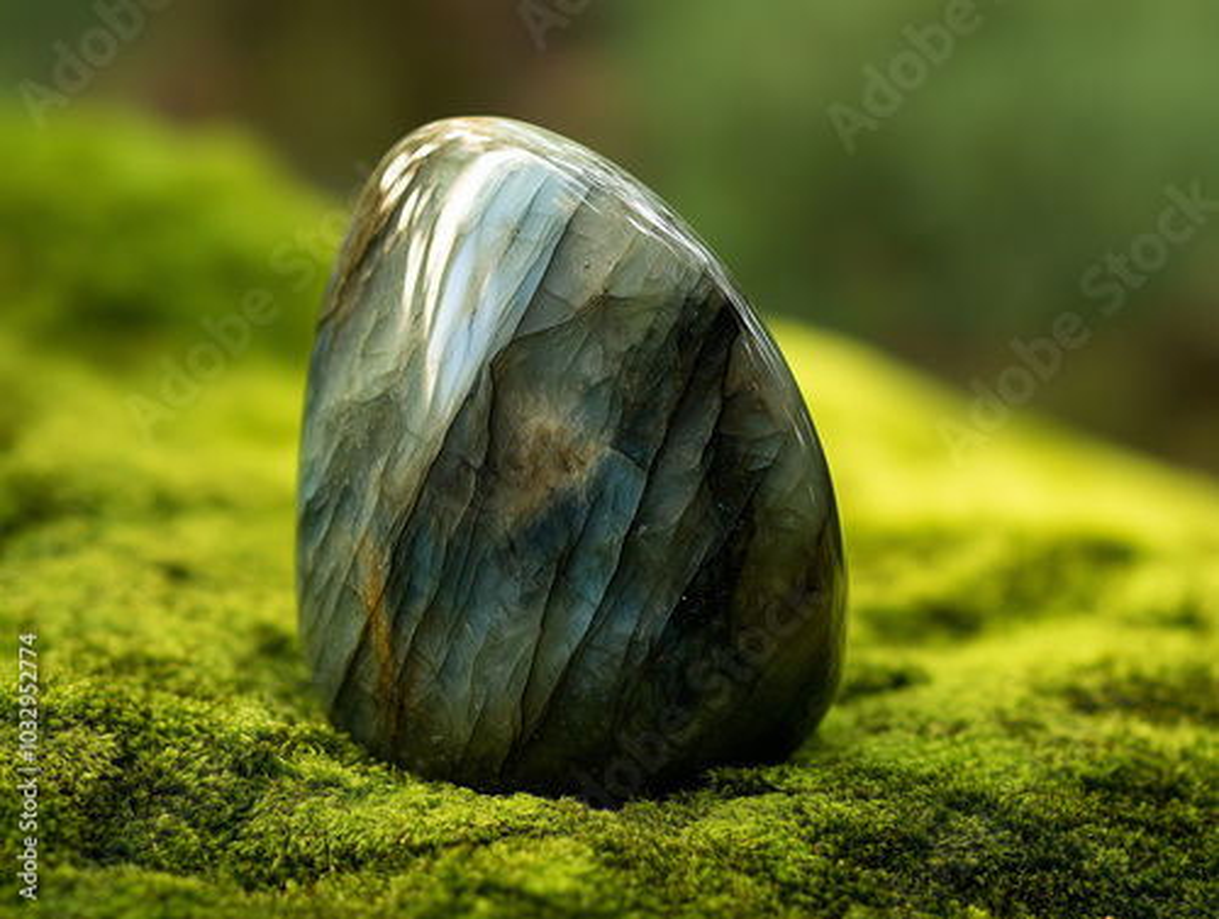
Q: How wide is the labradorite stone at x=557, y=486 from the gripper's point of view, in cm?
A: 4.5 cm
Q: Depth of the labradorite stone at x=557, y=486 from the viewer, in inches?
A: 5.6 in
